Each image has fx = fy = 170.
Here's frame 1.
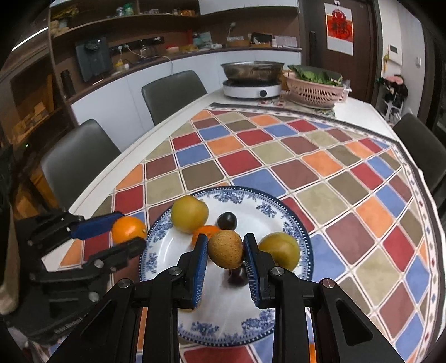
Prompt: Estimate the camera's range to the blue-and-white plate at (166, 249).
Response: ~21.0 cm

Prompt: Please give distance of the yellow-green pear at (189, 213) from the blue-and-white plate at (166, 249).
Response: ~6.1 cm

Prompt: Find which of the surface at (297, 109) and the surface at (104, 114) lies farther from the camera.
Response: the surface at (104, 114)

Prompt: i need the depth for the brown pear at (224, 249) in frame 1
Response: ~10.5 cm

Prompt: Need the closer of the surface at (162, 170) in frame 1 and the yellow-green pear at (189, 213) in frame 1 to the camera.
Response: the yellow-green pear at (189, 213) in frame 1

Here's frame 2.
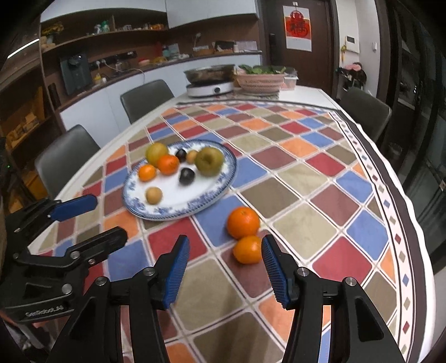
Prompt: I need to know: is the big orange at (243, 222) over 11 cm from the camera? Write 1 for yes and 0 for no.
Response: 1

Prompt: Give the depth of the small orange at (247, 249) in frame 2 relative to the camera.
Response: ~16.8 cm

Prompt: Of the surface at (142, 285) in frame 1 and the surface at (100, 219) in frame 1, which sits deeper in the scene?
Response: the surface at (100, 219) in frame 1

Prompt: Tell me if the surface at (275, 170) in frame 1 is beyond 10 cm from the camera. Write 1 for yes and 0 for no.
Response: 1

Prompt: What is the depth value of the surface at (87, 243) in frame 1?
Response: ~23.0 cm

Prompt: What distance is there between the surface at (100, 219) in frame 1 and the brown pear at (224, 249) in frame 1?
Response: ~12.0 cm

